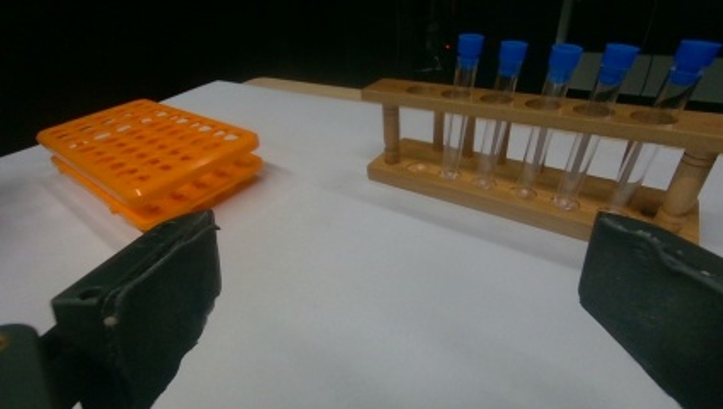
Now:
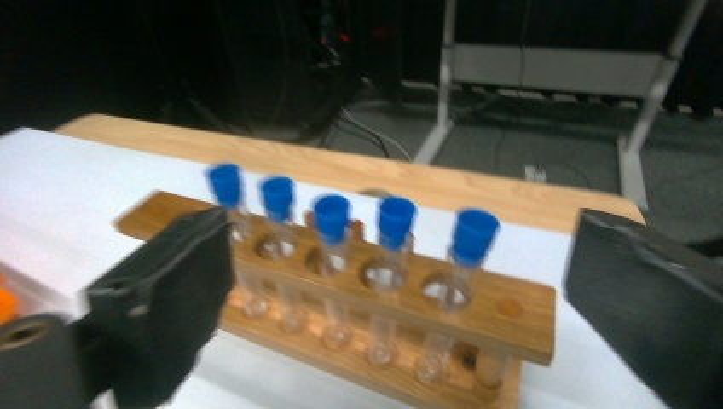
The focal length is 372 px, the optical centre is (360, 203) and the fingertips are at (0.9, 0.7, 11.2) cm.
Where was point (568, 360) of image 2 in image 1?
out of view
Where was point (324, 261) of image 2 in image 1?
[543, 103]
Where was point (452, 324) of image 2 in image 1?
[665, 130]
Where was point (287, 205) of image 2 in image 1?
[520, 57]
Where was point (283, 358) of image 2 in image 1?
[472, 210]
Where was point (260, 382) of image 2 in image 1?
[456, 220]
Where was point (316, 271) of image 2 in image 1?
[537, 107]
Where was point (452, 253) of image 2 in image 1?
[672, 73]
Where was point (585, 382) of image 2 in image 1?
out of view
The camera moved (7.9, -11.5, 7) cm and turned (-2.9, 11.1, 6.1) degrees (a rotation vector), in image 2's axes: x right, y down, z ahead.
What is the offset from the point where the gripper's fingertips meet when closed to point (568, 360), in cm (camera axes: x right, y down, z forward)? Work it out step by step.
In image 1: out of view, so can't triangulate
Depth by eye: about 22.0 cm
Right of the camera: about 12.4 cm
Down from the camera: about 9.4 cm
From the fingertips = (right, down, depth) - fingertips = (12.4, 9.4, 22.0) - (0.9, 0.7, 11.2) = (11.5, 8.7, 10.8) cm
Between the fingers? no
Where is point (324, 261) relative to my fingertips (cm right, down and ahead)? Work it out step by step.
In image 1: (543, 103)
Lens distortion: small
Corrected for the turn = (543, 103) rotated by (2.9, -11.1, -6.1) degrees = (451, 76)
Shift in y = 76 - 261 = -185 px
Pixels from centre = 76 - 203 = -127 px
Depth = (focal length * move down - pixels from centre * move ahead) / shift = (372 * (-11.5) - (-127) * 7) / (-185) = (-4278 - (-889)) / (-185) = -3389 / (-185) = 18.3 cm
Right of the camera = (x - centre x) * depth / focal length = (324 - 360) * 18.3 / 372 = -1.8 cm
Down from the camera = (y - centre y) * depth / focal length = (261 - 203) * 18.3 / 372 = 2.9 cm
From the fingertips = (right, down, depth) - fingertips = (-1.8, 2.9, 18.3) - (0.9, 0.7, 11.2) = (-2.7, 2.2, 7.1) cm
Between the fingers? no
